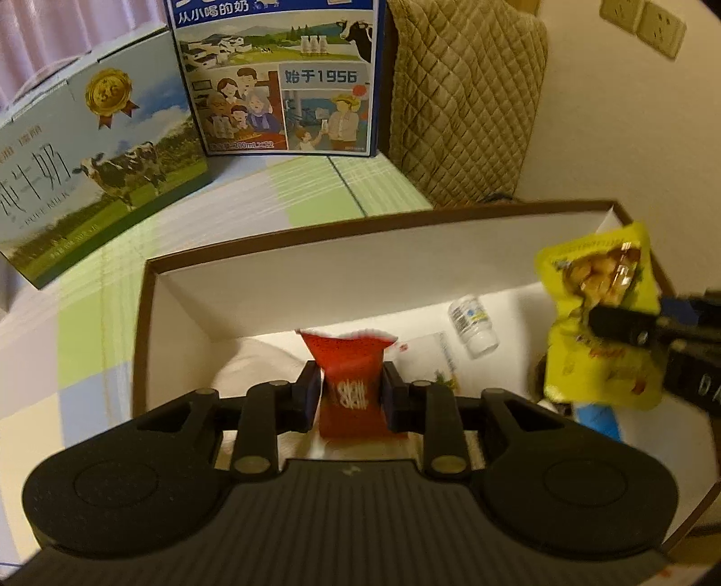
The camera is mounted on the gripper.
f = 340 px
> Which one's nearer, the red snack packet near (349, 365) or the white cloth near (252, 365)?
The red snack packet.
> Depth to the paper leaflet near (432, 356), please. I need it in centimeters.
~22.9 centimeters.
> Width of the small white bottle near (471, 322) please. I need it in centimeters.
~3.0 centimeters.
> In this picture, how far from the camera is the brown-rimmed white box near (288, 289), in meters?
~0.219 meters.
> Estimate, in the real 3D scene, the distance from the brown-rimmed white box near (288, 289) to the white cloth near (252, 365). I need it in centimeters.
~5.9 centimeters.
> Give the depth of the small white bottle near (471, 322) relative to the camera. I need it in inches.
~9.9 inches.
